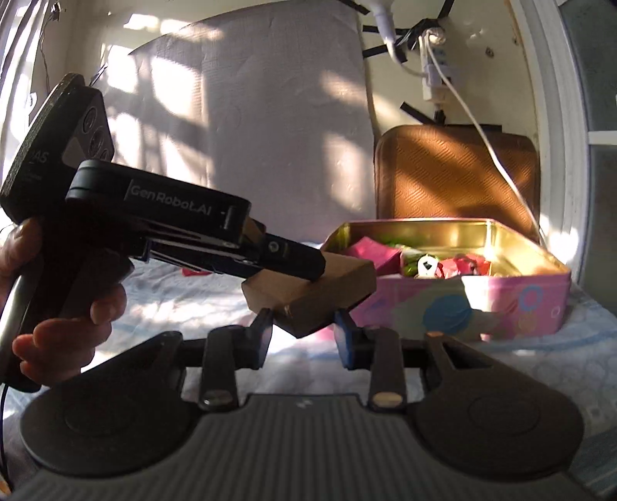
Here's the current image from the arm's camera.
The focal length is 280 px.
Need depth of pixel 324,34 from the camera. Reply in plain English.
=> 0.476 meters.
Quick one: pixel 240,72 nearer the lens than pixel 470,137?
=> No
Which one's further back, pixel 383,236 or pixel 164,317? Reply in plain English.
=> Pixel 383,236, I'd say.
